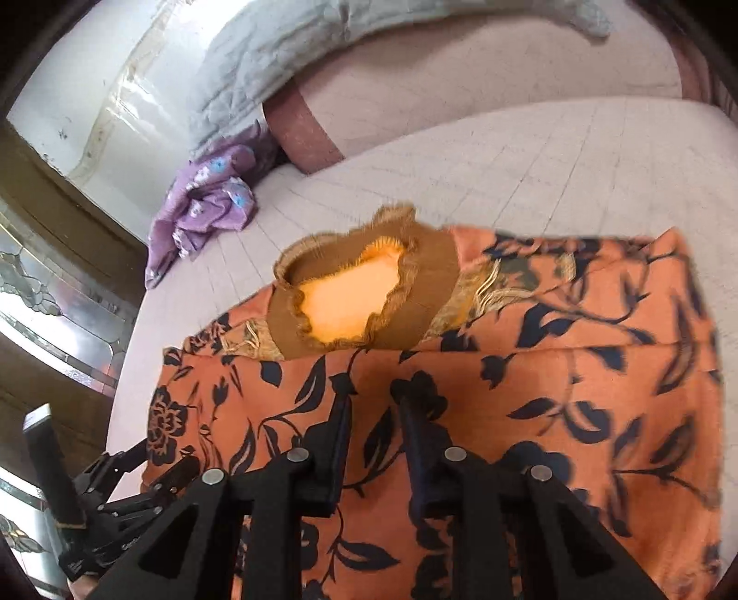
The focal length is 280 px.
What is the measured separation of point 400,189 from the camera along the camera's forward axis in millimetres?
240

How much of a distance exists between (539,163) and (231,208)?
39.2cm

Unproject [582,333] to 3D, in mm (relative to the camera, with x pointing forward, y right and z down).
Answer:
(100, 90, 4)

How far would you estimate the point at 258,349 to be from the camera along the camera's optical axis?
0.694ft

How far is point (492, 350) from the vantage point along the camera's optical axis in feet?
0.359

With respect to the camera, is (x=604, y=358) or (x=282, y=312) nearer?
(x=604, y=358)

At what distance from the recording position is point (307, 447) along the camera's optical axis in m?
0.086

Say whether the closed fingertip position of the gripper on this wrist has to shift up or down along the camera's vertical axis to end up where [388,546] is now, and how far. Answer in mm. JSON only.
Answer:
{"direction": "down", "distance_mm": 57}

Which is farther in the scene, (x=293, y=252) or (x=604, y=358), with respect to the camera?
(x=293, y=252)

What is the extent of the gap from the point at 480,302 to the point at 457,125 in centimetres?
25.4

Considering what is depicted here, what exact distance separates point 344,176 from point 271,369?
260 mm

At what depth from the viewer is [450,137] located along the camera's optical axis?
9.94 inches

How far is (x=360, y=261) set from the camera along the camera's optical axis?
19.4cm

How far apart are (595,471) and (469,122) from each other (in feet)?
1.129

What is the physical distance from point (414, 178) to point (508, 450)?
0.777 ft

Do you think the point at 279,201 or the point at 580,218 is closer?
the point at 580,218

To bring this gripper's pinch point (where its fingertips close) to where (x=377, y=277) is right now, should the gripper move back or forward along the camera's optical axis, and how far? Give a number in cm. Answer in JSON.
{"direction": "forward", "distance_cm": 5.3}

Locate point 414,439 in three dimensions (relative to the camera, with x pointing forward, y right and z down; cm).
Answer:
(8.8, 1.3, 3.8)

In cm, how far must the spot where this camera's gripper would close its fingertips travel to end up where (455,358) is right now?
4.2

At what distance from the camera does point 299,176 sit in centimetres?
39.7

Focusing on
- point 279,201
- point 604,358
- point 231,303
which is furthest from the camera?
point 279,201

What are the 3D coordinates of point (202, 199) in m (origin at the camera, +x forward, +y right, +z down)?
(0.348, -0.262, -0.192)

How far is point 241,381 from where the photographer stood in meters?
0.159

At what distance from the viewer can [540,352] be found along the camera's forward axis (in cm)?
10.1

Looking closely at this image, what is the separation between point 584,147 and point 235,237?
0.439 meters

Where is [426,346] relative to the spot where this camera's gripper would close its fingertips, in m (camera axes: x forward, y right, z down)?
(0.011, 0.025, -0.026)

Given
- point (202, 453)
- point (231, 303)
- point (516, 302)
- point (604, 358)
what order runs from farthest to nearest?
point (231, 303) → point (202, 453) → point (516, 302) → point (604, 358)
